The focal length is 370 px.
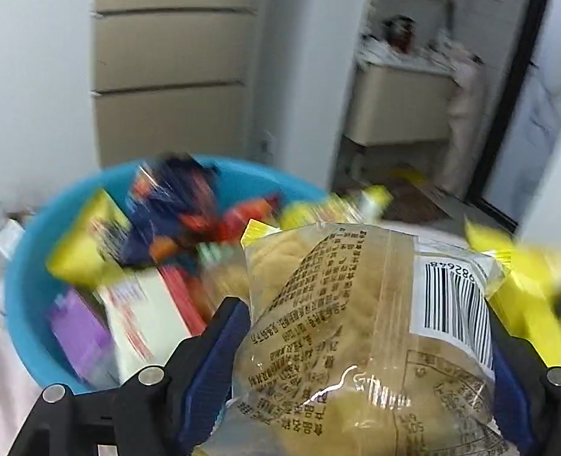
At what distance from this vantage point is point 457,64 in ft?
5.197

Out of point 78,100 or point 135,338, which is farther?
point 78,100

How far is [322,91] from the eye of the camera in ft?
4.555

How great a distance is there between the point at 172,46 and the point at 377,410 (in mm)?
1132

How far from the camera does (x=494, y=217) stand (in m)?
1.970

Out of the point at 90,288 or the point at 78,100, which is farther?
the point at 78,100

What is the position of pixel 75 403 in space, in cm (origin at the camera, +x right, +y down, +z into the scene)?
(-5.6, 4.5, 7.8)

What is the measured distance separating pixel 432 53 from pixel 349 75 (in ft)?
2.218

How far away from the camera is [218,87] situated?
1130 millimetres

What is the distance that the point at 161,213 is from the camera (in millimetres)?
319

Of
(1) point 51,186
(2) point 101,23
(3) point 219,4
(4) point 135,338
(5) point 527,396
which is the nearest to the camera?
(5) point 527,396

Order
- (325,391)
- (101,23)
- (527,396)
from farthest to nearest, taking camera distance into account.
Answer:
(101,23) → (325,391) → (527,396)

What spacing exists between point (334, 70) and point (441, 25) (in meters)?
1.074

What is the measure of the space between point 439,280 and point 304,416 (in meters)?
0.059

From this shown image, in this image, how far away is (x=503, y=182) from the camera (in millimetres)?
1862

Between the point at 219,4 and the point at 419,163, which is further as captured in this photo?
the point at 419,163

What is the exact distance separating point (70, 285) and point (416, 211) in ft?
6.375

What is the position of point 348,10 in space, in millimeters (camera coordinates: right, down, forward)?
(224, -824, 1202)

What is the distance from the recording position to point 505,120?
5.627ft

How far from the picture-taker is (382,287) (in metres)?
0.111

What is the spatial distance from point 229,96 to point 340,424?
1.195 metres

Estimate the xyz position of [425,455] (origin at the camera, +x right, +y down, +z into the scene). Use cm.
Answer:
(3.8, 6.7, 8.5)

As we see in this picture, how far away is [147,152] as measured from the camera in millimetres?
1157
